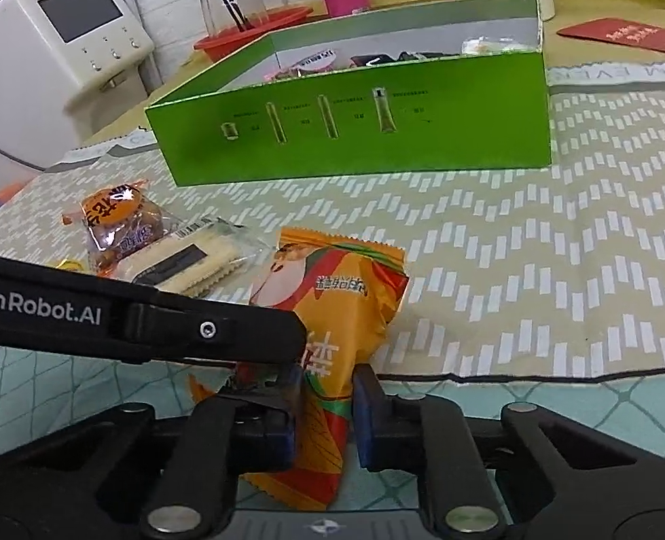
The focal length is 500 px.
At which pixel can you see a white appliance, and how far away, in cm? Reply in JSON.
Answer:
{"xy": [52, 31], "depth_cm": 64.8}

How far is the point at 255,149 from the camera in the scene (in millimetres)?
330

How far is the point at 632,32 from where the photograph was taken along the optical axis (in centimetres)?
43.6

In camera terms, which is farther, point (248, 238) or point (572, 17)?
point (572, 17)

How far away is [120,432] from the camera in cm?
7.9

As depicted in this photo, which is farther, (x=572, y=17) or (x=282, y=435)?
(x=572, y=17)

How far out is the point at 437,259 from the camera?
0.747ft

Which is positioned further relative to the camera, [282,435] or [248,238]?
[248,238]

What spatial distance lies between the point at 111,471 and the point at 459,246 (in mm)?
192

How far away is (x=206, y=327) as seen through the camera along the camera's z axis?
12.8 cm

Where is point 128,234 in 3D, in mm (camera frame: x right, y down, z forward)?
(-123, -21, 289)

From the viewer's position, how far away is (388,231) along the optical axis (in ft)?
0.84

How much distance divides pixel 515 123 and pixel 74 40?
730mm

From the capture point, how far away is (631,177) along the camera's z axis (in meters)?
0.24

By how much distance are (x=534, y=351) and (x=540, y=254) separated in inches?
2.25

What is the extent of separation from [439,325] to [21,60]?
0.82m

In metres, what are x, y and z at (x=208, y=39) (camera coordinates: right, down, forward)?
(-0.186, -0.342, 0.687)

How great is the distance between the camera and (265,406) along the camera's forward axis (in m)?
0.10
